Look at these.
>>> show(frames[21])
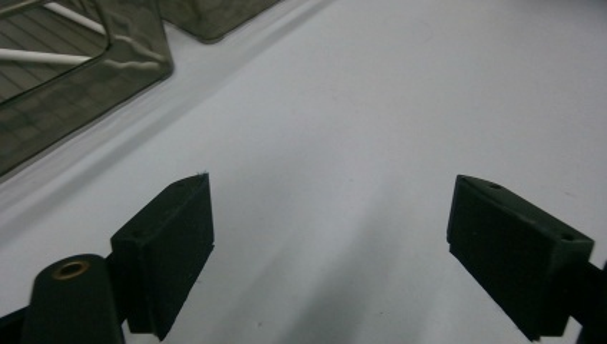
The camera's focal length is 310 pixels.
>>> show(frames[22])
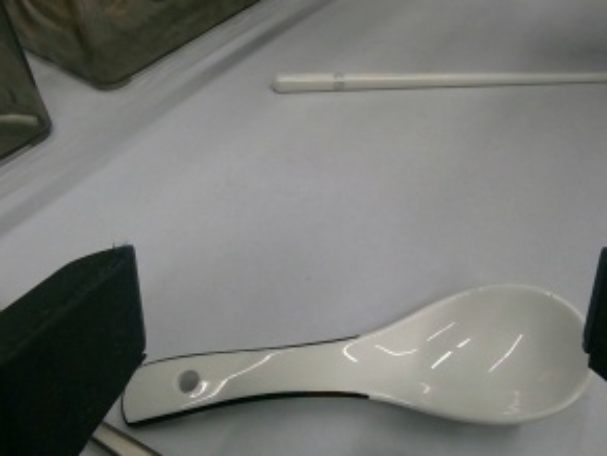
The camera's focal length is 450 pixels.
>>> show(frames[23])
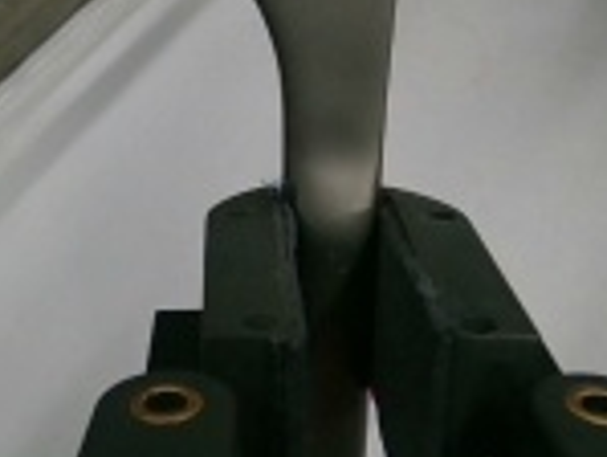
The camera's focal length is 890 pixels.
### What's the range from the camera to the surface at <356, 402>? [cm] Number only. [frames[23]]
10.0

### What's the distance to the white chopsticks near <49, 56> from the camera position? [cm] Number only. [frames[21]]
18.6

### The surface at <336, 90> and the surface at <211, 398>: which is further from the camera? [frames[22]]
surface at <336, 90>

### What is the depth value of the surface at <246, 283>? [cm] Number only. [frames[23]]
8.3

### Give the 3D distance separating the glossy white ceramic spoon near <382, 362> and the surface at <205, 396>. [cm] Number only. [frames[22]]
5.1

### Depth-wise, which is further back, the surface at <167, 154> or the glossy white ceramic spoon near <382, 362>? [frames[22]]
surface at <167, 154>

